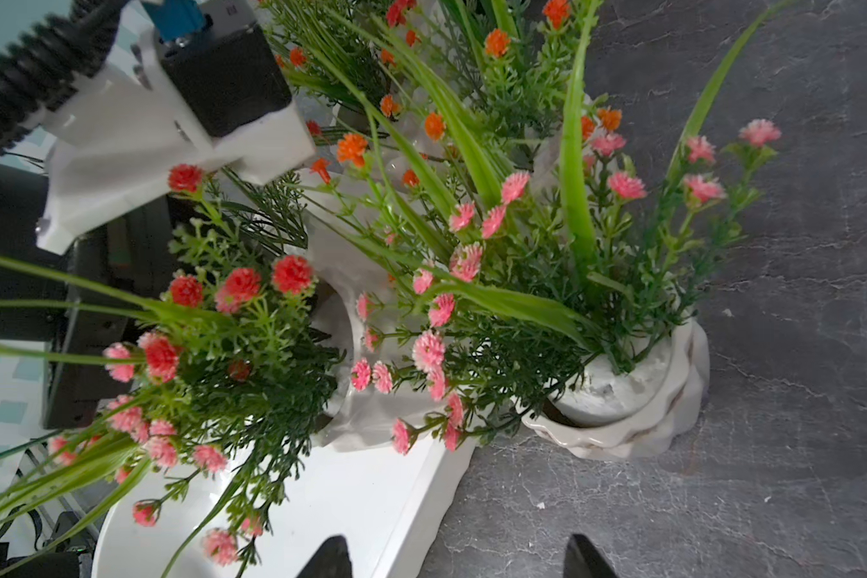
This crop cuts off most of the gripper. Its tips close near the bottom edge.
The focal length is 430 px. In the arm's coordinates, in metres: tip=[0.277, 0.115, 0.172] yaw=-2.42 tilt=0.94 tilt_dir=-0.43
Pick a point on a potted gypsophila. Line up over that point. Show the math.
Potted gypsophila: pixel (547, 292)
Going straight down, the gripper lands at: (611, 535)
Error right in the image ≈ 0.014 m (measured in the arm's xy plane; from this camera angle, the point appears left of the landing spot)
Error up in the image ≈ 0.073 m
Image right, in the arm's axes = (cos(yaw), sin(yaw)) = (cos(-2.42), sin(-2.42)) = (-0.751, -0.661)
Image up, in the arm's axes = (-sin(yaw), cos(yaw)) = (0.661, -0.751)
Move = error right · image right + error up · image up = 0.014 · (-0.751, -0.661) + 0.073 · (0.661, -0.751) = (0.038, -0.064) m
New position = tip + move = (0.277, 0.115) + (0.038, -0.064) = (0.315, 0.051) m
Distance to move = √(0.038² + (-0.064)²) = 0.074 m
Lined up before moving (within 0.02 m)? 0.074 ≥ 0.02, so no
